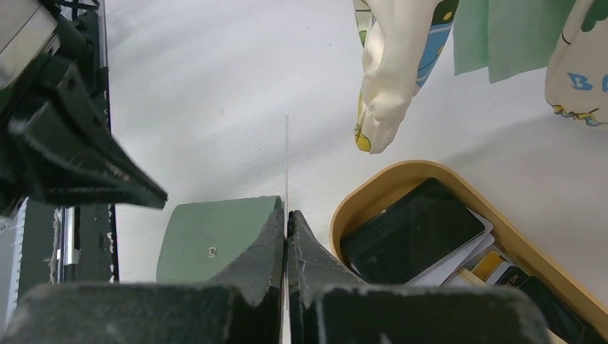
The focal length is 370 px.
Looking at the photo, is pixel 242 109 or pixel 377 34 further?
pixel 242 109

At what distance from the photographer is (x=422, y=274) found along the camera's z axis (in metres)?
0.243

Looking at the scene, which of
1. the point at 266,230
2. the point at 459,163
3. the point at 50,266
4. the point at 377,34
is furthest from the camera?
the point at 50,266

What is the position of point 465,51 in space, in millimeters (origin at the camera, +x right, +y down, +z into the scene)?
(106, -79, 245)

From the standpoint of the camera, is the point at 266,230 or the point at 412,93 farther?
the point at 412,93

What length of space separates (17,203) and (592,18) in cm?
33.4

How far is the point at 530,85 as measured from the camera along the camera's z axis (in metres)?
0.316

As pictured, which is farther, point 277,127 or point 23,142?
point 277,127

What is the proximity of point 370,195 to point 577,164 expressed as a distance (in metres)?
0.155

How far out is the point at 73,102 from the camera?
0.206 m

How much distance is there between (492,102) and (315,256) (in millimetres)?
284

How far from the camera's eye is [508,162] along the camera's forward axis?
292 mm

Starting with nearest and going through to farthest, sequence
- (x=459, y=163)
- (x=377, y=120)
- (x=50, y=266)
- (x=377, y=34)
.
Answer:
(x=377, y=34), (x=377, y=120), (x=459, y=163), (x=50, y=266)

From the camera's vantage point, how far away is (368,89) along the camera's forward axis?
17.1 cm

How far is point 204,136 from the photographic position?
0.395 metres

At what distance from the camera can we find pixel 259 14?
461 mm

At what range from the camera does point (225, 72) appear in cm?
43.1

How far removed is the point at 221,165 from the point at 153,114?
131mm

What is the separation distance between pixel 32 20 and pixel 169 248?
21.9cm

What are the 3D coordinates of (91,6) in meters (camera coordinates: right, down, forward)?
(-0.342, -0.267, 0.581)

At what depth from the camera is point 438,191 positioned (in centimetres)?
26.8

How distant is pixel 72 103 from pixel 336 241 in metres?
0.189

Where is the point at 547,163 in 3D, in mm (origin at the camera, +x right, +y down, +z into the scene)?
(184, -6, 284)
